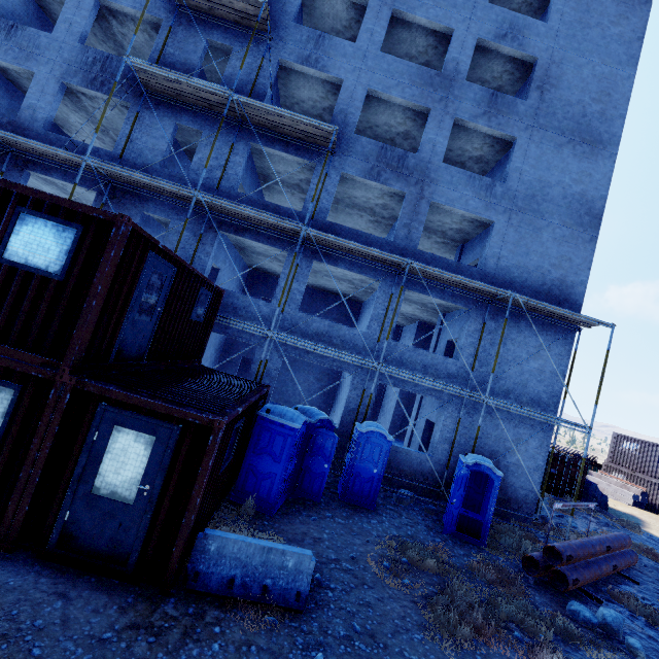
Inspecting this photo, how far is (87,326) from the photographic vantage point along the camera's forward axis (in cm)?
509

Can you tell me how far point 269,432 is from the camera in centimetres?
823

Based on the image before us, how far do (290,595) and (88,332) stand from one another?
5.30 metres

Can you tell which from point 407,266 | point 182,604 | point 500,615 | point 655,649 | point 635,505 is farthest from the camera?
point 635,505

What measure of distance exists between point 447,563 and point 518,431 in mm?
7338

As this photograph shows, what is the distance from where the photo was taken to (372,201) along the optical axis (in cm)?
1648

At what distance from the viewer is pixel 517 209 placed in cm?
1423

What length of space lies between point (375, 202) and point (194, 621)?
16.4 meters

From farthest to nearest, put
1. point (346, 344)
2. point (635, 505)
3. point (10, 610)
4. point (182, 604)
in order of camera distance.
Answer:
point (635, 505)
point (346, 344)
point (182, 604)
point (10, 610)

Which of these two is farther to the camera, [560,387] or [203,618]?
[560,387]

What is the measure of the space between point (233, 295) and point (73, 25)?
1318 centimetres

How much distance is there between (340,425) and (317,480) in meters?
3.92

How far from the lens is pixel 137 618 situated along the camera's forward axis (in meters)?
4.35

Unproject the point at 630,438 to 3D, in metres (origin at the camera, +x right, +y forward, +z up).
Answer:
(23.24, 25.42, -8.38)

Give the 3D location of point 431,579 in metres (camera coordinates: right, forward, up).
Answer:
(2.28, 7.35, -5.57)

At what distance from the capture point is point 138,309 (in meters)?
6.38

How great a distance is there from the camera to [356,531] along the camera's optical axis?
8461mm

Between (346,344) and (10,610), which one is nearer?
(10,610)

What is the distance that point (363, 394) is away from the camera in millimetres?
12992

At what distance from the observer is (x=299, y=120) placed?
41.2 ft

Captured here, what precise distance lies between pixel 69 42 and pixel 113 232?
50.1 feet

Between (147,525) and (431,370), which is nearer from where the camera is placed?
(147,525)

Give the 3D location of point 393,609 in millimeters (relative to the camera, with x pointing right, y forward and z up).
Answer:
(1174, 6012, -5101)
